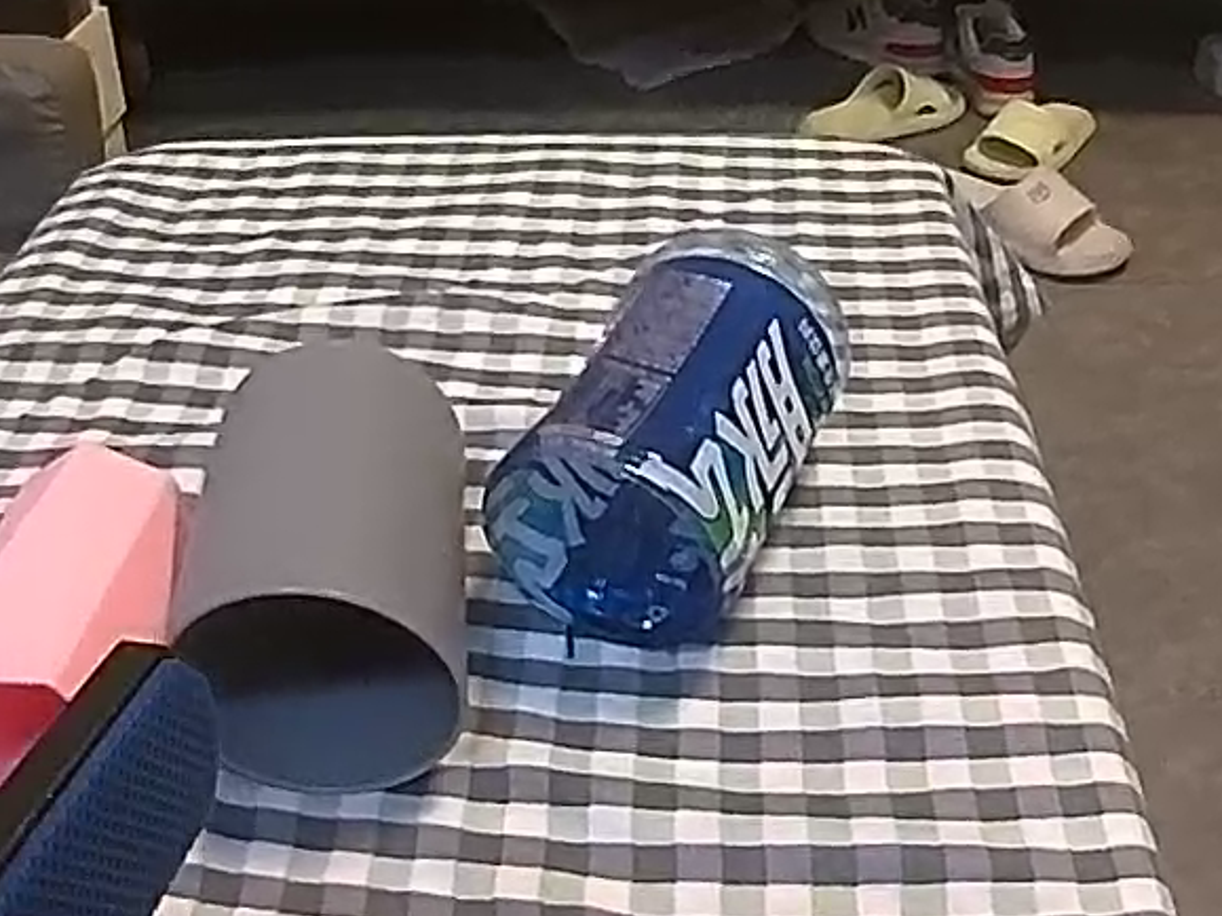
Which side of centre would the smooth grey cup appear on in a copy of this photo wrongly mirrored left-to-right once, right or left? right
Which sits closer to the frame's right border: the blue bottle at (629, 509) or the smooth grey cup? the blue bottle
